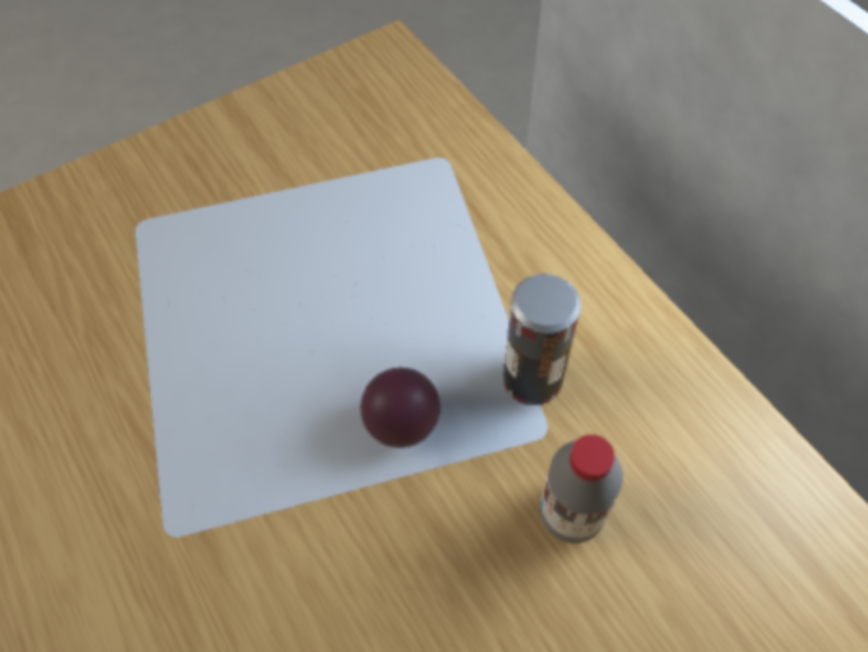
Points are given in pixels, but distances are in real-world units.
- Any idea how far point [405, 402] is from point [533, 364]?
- Roughly 4.2 inches
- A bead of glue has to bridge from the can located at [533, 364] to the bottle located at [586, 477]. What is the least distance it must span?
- Roughly 2.6 inches
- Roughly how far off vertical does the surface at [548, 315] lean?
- Roughly 88°
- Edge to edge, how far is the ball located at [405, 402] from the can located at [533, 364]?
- Roughly 2.4 inches
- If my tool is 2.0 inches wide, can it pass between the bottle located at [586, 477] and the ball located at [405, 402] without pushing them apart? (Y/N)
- Y
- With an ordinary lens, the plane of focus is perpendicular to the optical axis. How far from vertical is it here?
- Roughly 59°
